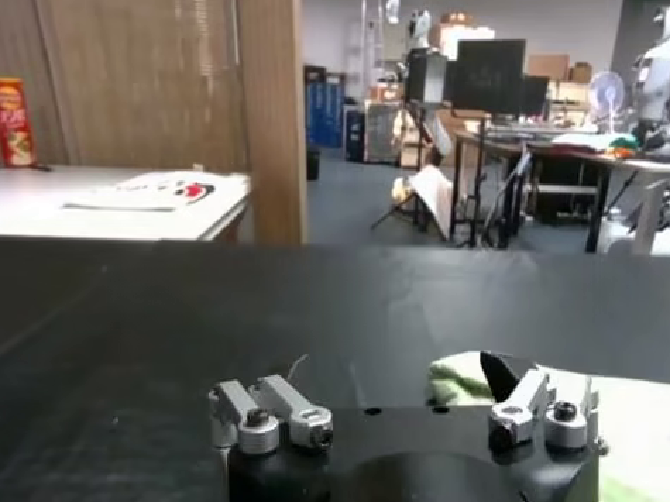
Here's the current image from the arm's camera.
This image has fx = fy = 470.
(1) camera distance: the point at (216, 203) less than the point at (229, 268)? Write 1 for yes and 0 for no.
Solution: 0
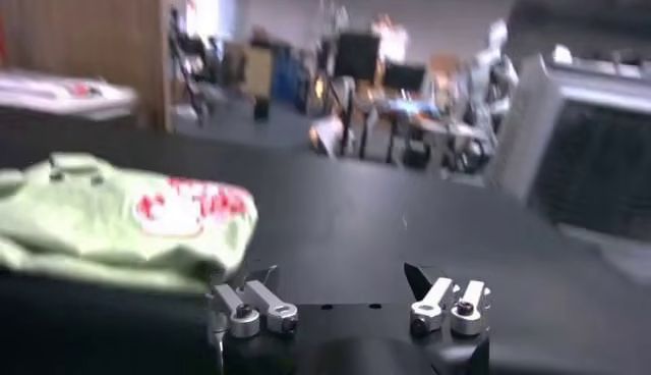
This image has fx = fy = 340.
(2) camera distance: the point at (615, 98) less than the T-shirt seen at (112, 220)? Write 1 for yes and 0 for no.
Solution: 0
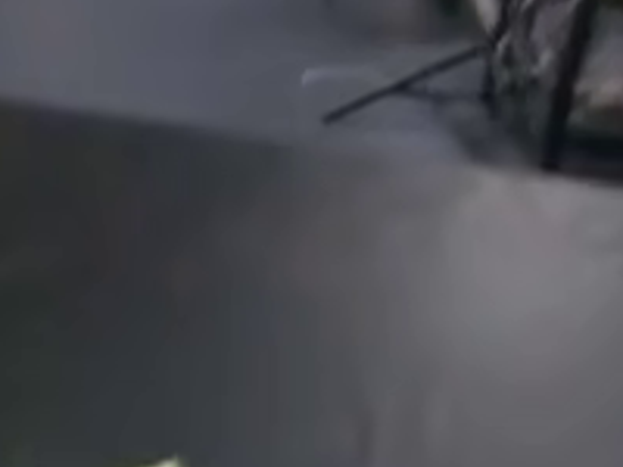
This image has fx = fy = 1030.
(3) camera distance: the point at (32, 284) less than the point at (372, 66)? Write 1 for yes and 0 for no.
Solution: 1
